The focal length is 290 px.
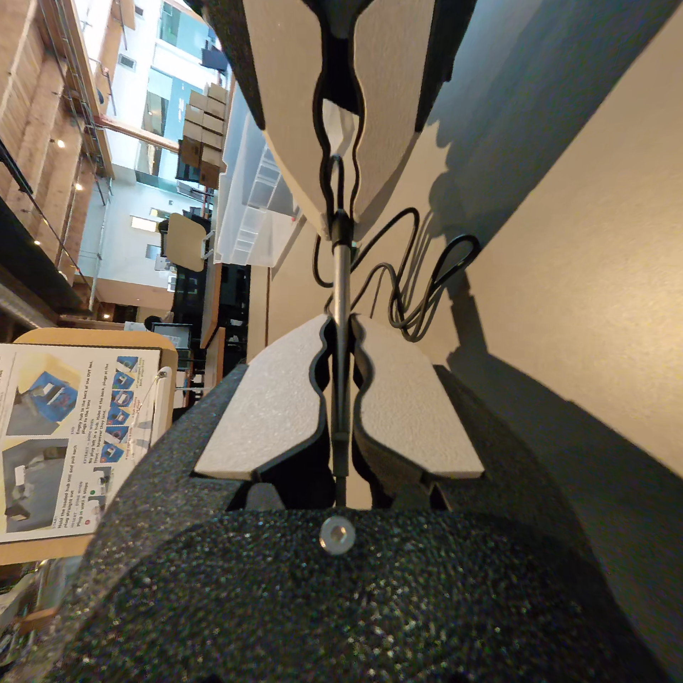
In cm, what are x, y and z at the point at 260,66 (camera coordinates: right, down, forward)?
(-3.0, -10.2, 10.7)

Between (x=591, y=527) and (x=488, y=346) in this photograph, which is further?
(x=488, y=346)

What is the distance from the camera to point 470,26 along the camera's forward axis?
18.1 cm

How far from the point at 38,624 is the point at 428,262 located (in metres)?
7.584

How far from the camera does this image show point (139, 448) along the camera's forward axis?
18.38 inches

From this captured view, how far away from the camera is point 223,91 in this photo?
93.15 inches

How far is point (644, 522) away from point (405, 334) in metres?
0.138

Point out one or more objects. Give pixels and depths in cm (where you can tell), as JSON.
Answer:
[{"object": "black USB plug", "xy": [340, 226], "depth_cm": 13.8}, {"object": "beige table", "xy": [554, 258], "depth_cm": 12.7}, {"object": "clear plastic bin", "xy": [251, 207]}, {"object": "thin silver hub", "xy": [340, 288], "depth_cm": 12.6}]

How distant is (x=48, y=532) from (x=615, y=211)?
69.7 cm

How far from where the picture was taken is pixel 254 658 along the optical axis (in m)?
0.037

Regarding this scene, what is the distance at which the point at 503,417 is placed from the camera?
0.140 metres

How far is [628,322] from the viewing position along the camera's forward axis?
104 mm

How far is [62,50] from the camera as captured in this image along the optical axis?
471.3 centimetres

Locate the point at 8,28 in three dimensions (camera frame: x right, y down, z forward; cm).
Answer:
(-453.2, -426.1, 390.3)

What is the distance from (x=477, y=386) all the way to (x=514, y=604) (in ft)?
0.402

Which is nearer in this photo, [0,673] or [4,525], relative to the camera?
[4,525]

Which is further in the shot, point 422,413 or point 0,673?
point 0,673

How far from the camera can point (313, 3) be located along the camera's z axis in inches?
3.78
